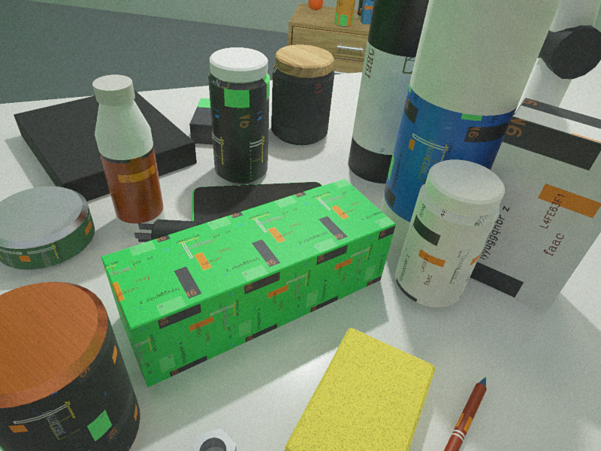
[request] Actual length of the jar @ [448, 231], please. [cm] Use a full sentence.
[reply] Tip to tip, the jar @ [448, 231] measures about 12.5 cm.
[request] Actual length of the box @ [245, 275], please. [cm] Use a full sentence.
[reply] Tip to tip, the box @ [245, 275] measures about 21.5 cm.
[request] In the real world, how wide is the jar @ [448, 231]? [cm] Use a full sentence.
[reply] The real-world width of the jar @ [448, 231] is close to 5.8 cm.
[request] Let's figure out how wide the box @ [245, 275] is. [cm] Use a full sentence.
[reply] The width of the box @ [245, 275] is 9.8 cm.
